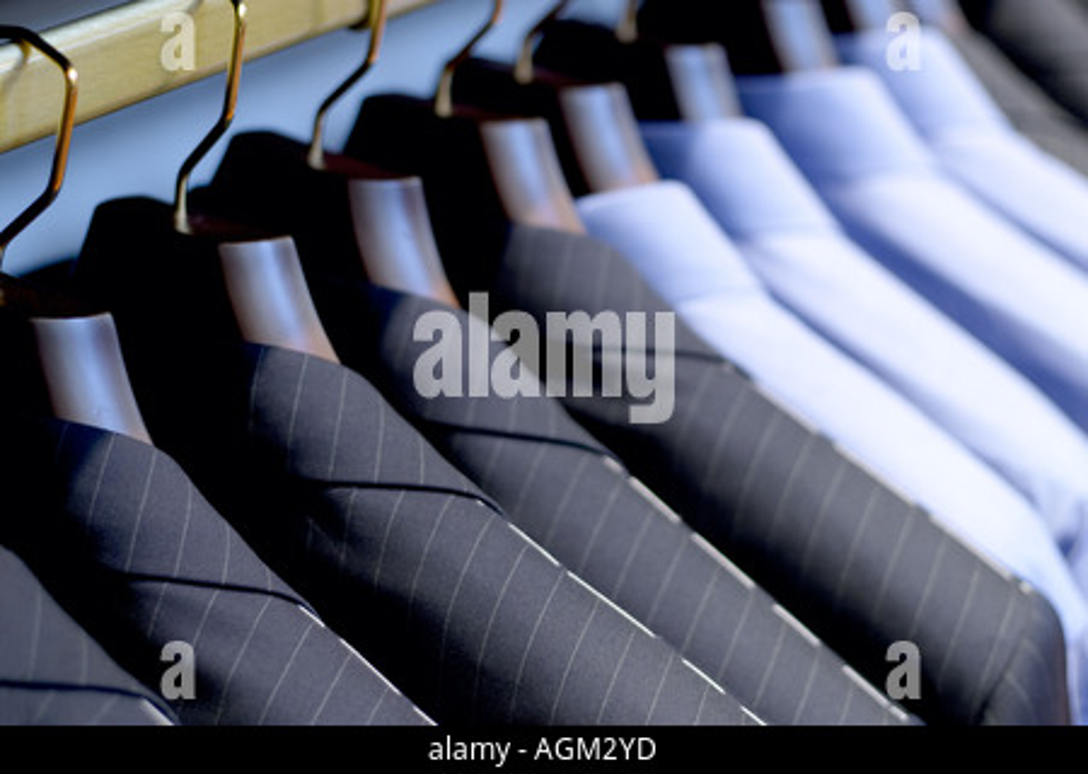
[request] Which is the more distant of the pinstripe suit jacket at [603, 521] and the shirt collar at [738, 175]?
[reply] The shirt collar.
